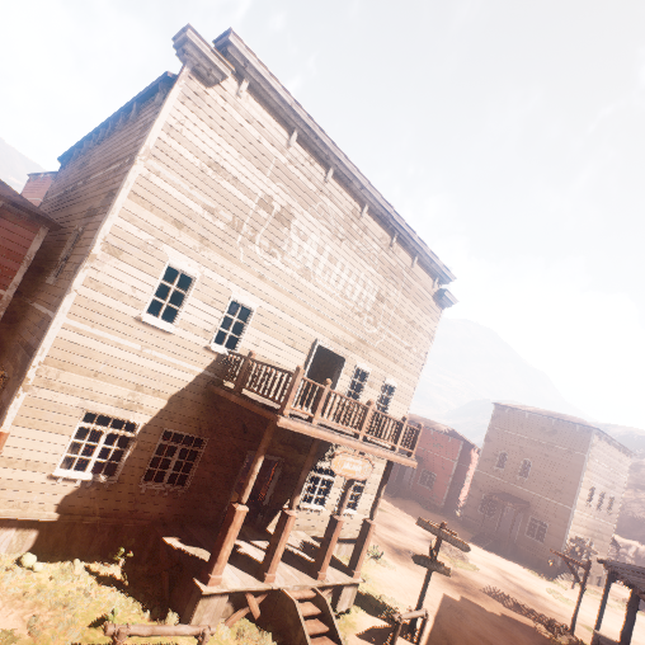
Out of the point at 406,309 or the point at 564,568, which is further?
the point at 564,568

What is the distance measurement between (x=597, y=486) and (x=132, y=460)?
34.9m

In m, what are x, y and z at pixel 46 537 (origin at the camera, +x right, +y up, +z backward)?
(-6.16, -4.79, -8.79)

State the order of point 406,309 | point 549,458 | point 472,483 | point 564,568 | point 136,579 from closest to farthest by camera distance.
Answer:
point 136,579 → point 406,309 → point 564,568 → point 549,458 → point 472,483

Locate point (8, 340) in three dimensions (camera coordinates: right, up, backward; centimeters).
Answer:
(-843, -49, -1062)

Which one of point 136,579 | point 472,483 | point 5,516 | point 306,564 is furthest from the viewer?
point 472,483

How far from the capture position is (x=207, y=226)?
1040cm

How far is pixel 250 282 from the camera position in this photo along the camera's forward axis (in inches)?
453

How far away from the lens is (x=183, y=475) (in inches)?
434

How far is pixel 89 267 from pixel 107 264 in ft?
1.23

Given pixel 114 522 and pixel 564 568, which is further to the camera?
pixel 564 568

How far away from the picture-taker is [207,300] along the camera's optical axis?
10664 millimetres

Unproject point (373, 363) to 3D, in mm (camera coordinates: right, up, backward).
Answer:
(1986, -1610, -15922)

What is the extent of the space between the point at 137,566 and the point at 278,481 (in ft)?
15.3

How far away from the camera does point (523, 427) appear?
34.6 meters

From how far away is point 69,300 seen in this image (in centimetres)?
842

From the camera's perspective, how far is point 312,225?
12887mm

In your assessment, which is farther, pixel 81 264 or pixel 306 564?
pixel 306 564

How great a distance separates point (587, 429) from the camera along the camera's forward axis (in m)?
31.1

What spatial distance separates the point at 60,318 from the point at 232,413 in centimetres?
518

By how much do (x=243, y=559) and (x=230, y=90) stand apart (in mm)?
12021

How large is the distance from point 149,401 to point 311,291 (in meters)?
5.93

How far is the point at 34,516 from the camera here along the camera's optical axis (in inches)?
331
